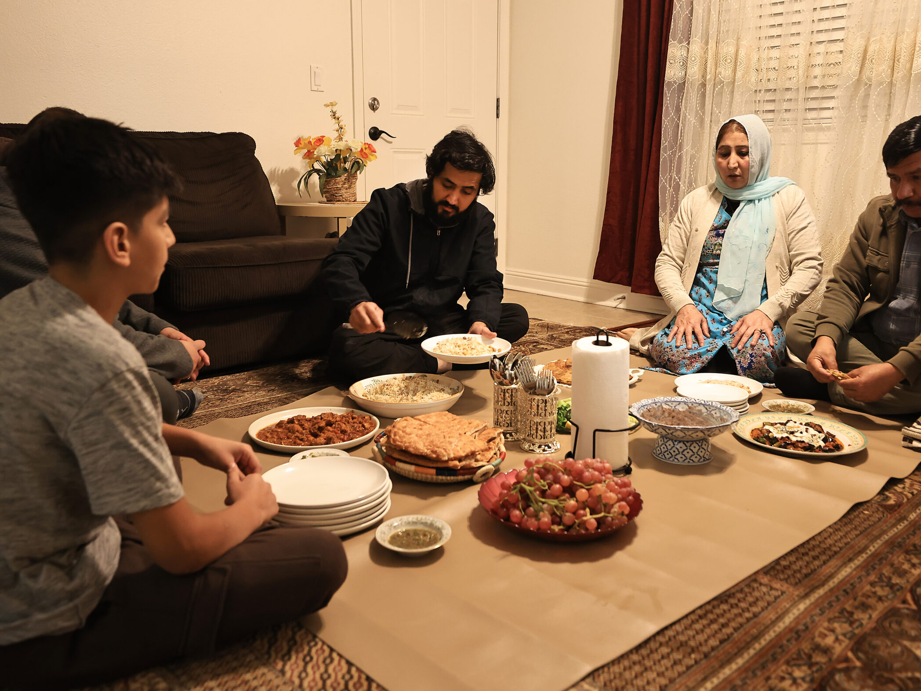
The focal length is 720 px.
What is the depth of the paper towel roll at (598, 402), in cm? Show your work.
Endpoints: (613, 337), (613, 469)
Real size ≈ 33.1 cm
Apparent size = 469 − 337 = 132 px
Depth = focal length × real size / apparent size = 720 × 33.1 / 132 = 180.5 cm
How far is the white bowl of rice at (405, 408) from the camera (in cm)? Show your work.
Endpoints: (348, 395), (461, 395)
Real size ≈ 37.3 cm
Apparent size = 461 − 348 = 113 px
Depth = focal length × real size / apparent size = 720 × 37.3 / 113 = 237.7 cm
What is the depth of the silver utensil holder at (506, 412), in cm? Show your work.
Endpoints: (503, 385), (508, 440)
Real size ≈ 16.4 cm
Apparent size = √((508 − 503)² + (440 − 385)²) = 55 px
Depth = focal length × real size / apparent size = 720 × 16.4 / 55 = 214.7 cm
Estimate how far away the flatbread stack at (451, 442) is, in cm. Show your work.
Endpoints: (383, 441), (504, 447)
Real size ≈ 31.0 cm
Apparent size = √((504 − 383)² + (447 − 441)²) = 121 px
Depth = focal length × real size / apparent size = 720 × 31.0 / 121 = 184.5 cm
